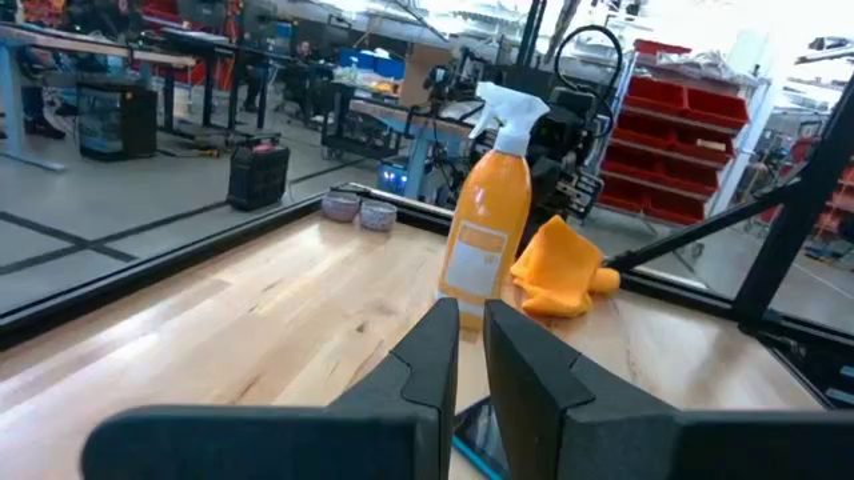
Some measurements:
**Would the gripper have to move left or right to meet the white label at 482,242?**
right

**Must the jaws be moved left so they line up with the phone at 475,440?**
no

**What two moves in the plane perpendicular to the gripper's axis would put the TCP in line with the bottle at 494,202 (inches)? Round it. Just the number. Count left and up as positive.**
-2, -2

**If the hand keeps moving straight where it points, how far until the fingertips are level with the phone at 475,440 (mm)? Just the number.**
169

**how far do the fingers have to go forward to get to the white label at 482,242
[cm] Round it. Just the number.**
34

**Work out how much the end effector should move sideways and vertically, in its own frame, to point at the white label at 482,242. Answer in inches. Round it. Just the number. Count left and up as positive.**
-2, -4

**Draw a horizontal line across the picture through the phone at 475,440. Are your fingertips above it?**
yes

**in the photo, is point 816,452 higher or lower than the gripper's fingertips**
lower

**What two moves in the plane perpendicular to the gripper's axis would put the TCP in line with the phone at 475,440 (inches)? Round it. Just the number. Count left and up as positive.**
-1, -8

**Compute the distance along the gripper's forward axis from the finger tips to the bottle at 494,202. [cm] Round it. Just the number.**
34

